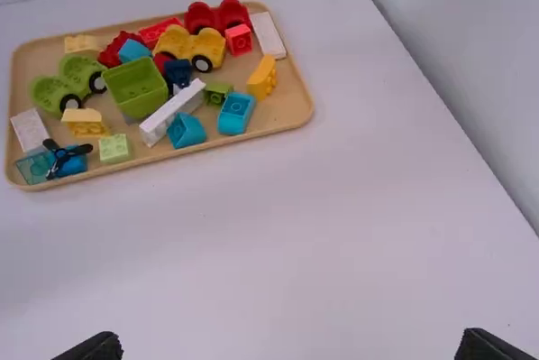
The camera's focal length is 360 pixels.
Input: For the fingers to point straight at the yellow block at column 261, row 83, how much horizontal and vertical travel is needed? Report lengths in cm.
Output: For a straight-on approach to the yellow block at column 261, row 83, shift the end effector 3.8 cm to the left and 3.4 cm up.
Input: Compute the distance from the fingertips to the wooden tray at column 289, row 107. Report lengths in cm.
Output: Measured from the fingertips, the wooden tray is 41.8 cm away.
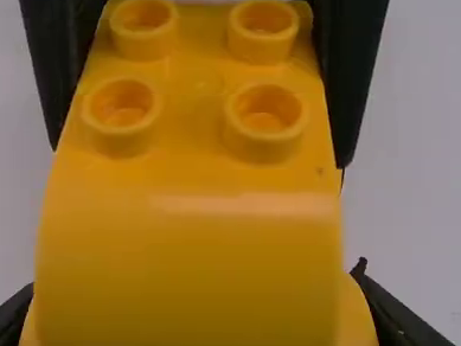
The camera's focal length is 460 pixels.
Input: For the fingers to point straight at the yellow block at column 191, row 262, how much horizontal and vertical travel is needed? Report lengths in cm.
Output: For a straight-on approach to the yellow block at column 191, row 262, shift the end effector 0.1 cm to the left and 3.9 cm up.
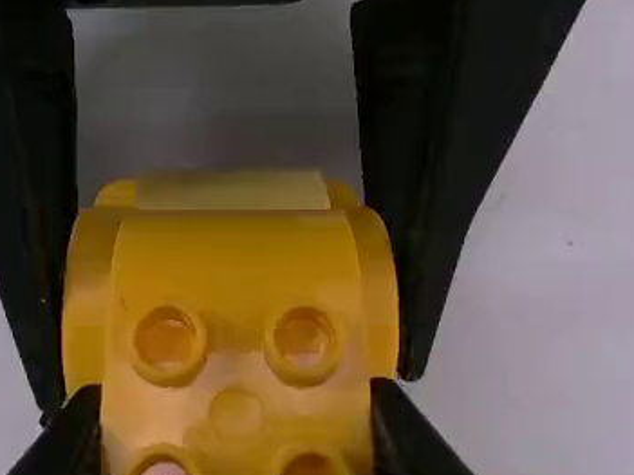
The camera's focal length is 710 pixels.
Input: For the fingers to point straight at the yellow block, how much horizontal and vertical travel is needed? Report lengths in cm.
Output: For a straight-on approach to the yellow block, shift the end effector 0.2 cm to the left and 1.7 cm up.
